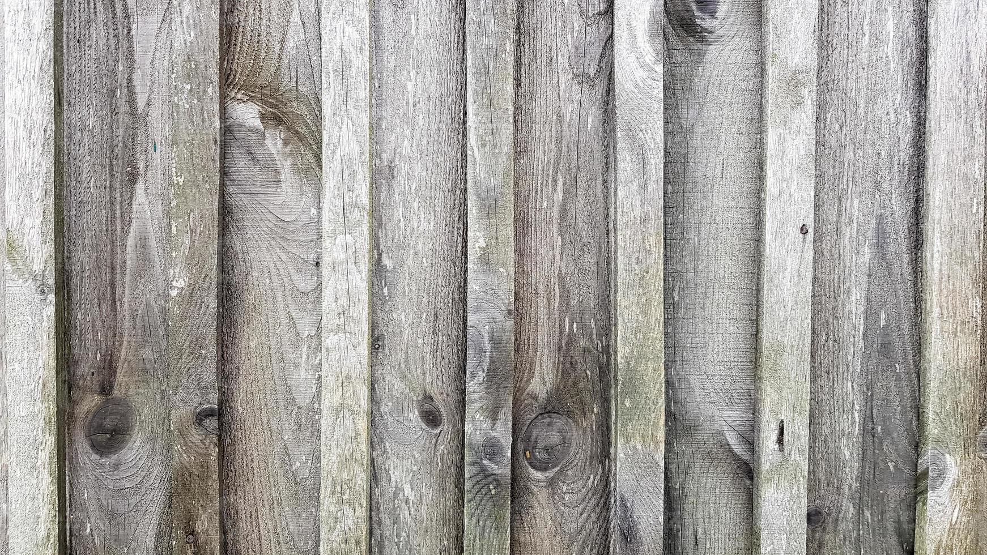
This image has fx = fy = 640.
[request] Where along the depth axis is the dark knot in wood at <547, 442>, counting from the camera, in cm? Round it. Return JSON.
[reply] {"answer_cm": 42}
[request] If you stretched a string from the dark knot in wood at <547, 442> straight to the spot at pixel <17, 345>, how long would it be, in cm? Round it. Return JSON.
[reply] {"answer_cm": 34}
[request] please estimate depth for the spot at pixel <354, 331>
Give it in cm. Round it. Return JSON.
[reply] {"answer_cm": 41}
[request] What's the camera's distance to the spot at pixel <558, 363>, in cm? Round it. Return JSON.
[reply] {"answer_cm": 42}
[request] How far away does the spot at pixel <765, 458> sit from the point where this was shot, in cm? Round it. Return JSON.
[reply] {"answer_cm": 41}
